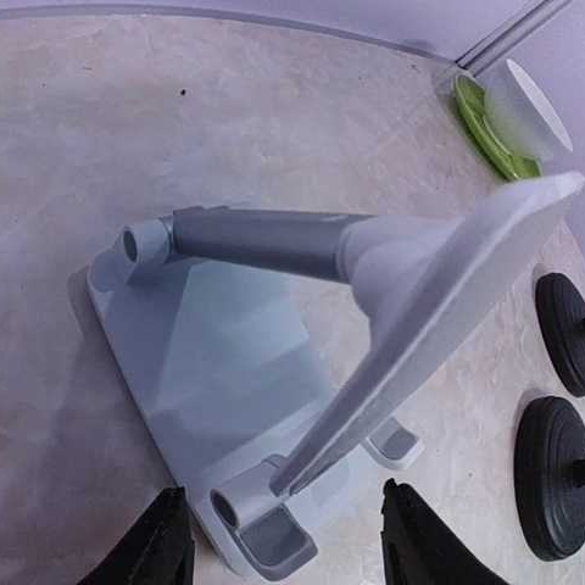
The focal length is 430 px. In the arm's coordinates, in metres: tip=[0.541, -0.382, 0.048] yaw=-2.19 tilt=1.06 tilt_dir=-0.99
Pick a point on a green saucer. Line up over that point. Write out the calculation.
Green saucer: pixel (514, 167)
Going straight down, the gripper lands at: (225, 506)
Gap right in the image ≈ 0.285 m
Gap up in the image ≈ 0.283 m
Image right, in the arm's axes = (cos(yaw), sin(yaw)) = (cos(-2.19), sin(-2.19)) = (-0.580, -0.814)
Image up, in the arm's axes = (-sin(yaw), cos(yaw)) = (0.814, -0.580)
Move = gap right * image right + gap up * image up = 0.285 * (-0.580, -0.814) + 0.283 * (0.814, -0.580) = (0.065, -0.396) m
New position = tip + move = (0.541, -0.382) + (0.065, -0.396) = (0.606, -0.778) m
Distance to move = sqrt(0.065^2 + (-0.396)^2) = 0.401 m
Lined up before the move (within 0.02 m)? 0.401 >= 0.02, so no
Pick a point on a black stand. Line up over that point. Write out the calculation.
Black stand: pixel (568, 328)
Going straight down, the gripper lands at: (225, 506)
Gap right in the image ≈ 0.284 m
Gap up in the image ≈ 0.112 m
Image right, in the arm's axes = (cos(yaw), sin(yaw)) = (cos(-2.19), sin(-2.19)) = (-0.580, -0.814)
Image up, in the arm's axes = (-sin(yaw), cos(yaw)) = (0.814, -0.580)
Move = gap right * image right + gap up * image up = 0.284 * (-0.580, -0.814) + 0.112 * (0.814, -0.580) = (-0.074, -0.296) m
New position = tip + move = (0.541, -0.382) + (-0.074, -0.296) = (0.467, -0.678) m
Distance to move = sqrt((-0.074)^2 + (-0.296)^2) = 0.305 m
Lined up before the move (within 0.02 m)? 0.305 >= 0.02, so no
